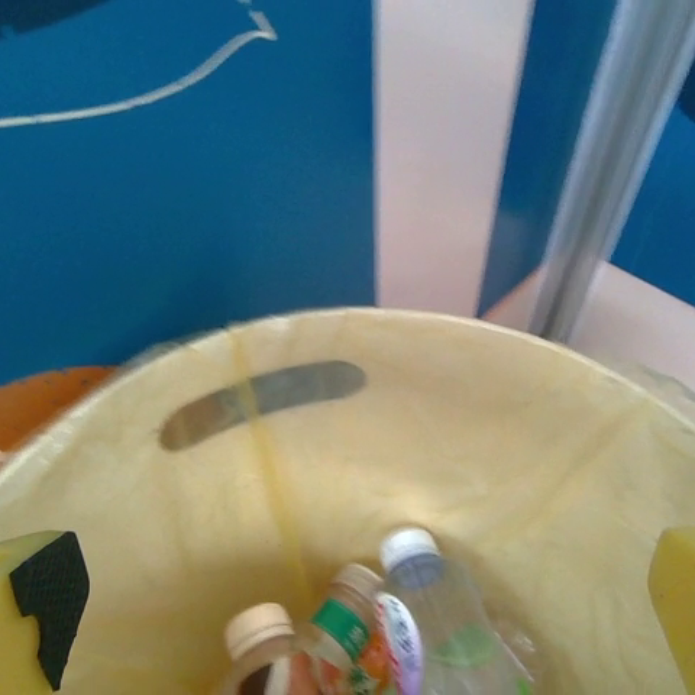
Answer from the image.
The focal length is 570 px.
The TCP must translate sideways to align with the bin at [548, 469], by 7.8 cm right.
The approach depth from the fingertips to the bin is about 12.5 cm.
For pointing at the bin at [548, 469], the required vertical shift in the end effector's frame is down.
